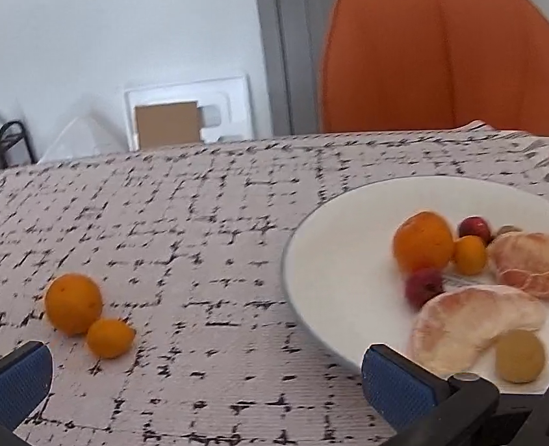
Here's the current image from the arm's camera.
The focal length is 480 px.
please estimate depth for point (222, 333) 278 millimeters.
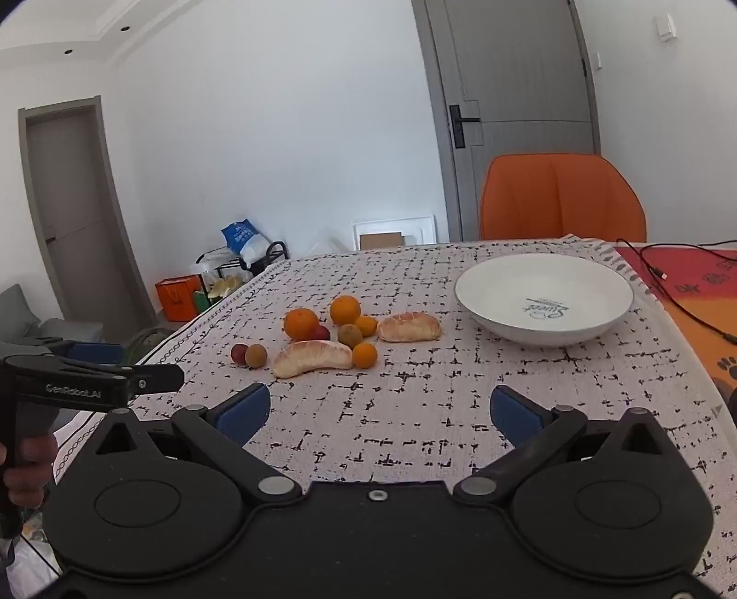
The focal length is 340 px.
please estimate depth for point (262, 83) 1672 millimeters.
